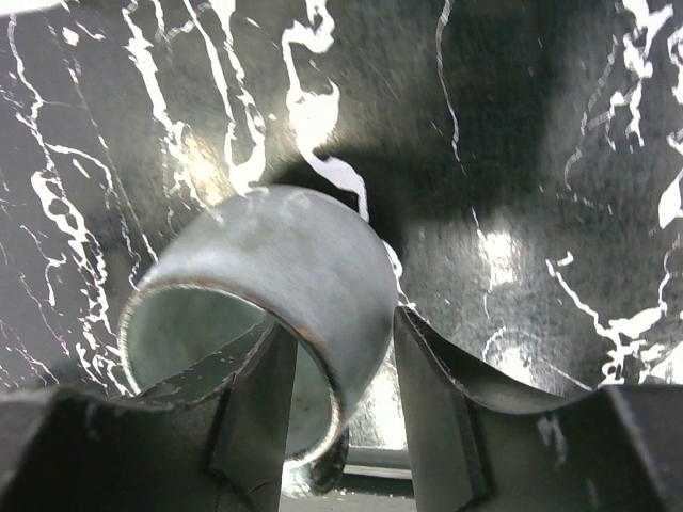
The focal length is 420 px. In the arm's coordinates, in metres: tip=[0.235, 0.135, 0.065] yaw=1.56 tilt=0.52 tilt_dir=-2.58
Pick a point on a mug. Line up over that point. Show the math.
Mug: at (281, 251)
Where the gripper would land: (376, 253)
Offset right in the image: about -0.014 m
Offset up in the image: about 0.030 m
Image right, in the arm's axes = (cos(yaw), sin(yaw)) = (cos(1.56), sin(1.56)) = (0.011, 1.000)
Image up, in the arm's axes = (-sin(yaw), cos(yaw)) = (-1.000, 0.011)
Move = offset right * image right + offset up * image up = -0.014 * (0.011, 1.000) + 0.030 * (-1.000, 0.011) = (-0.030, -0.014) m
Target = tip + move = (0.235, 0.135) + (-0.030, -0.014) = (0.205, 0.121) m
Distance to move = sqrt((-0.030)^2 + (-0.014)^2) = 0.033 m
Lined up already (within 0.02 m)? 0.033 >= 0.02, so no
